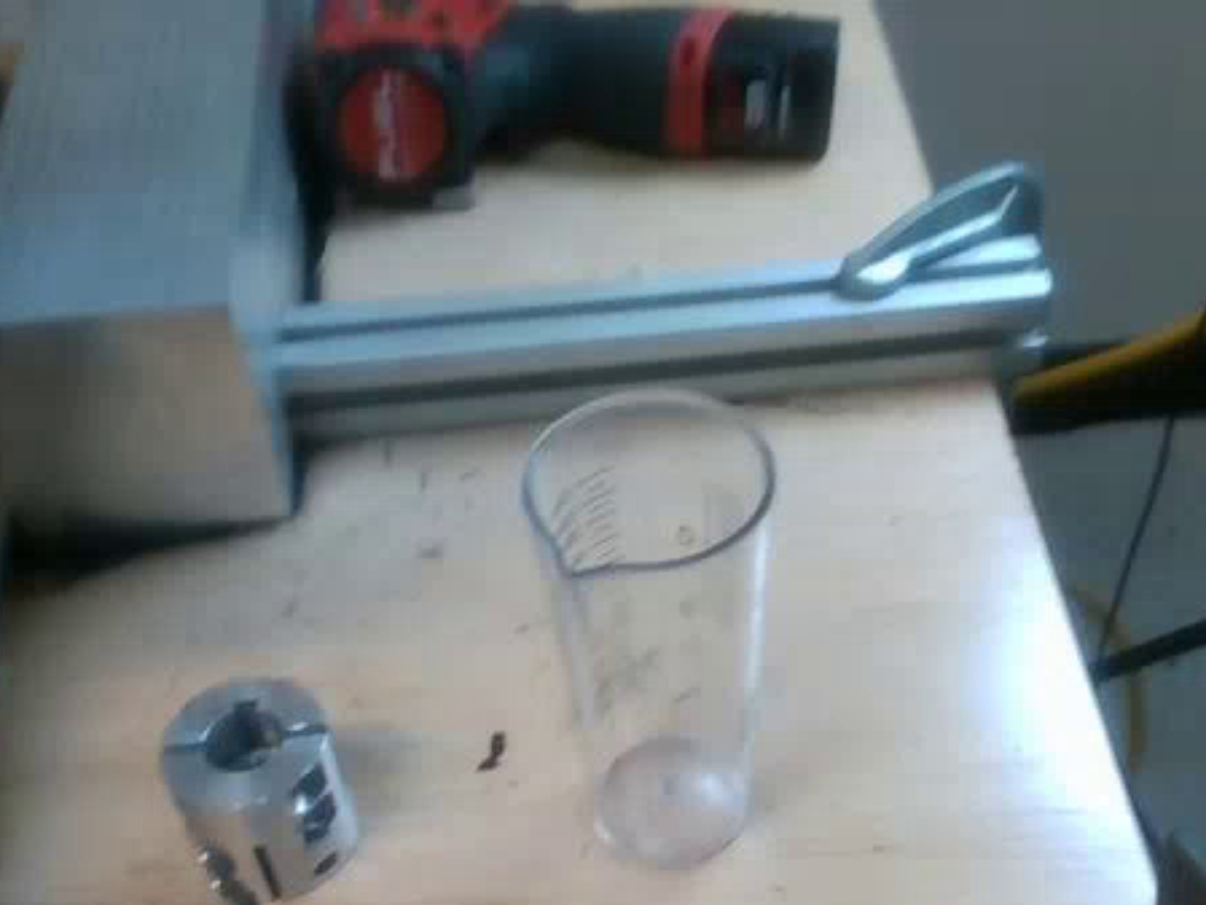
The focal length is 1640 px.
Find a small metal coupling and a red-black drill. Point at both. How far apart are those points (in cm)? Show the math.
Small metal coupling: pixel (261, 785), depth ≈ 39.4 cm
Red-black drill: pixel (565, 76), depth ≈ 61.9 cm
Difference in the image plane ≈ 25.7 cm
Depth difference = 61.9 − 39.4 = 22.5 cm
Distance = √(difference in the image plane² + depth difference²) = √(25.7² + 22.5²) = 34.2 cm
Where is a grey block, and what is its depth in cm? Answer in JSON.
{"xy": [122, 256], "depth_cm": 46.1}
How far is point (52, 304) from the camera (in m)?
0.447
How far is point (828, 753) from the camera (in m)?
0.446
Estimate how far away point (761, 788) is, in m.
0.439
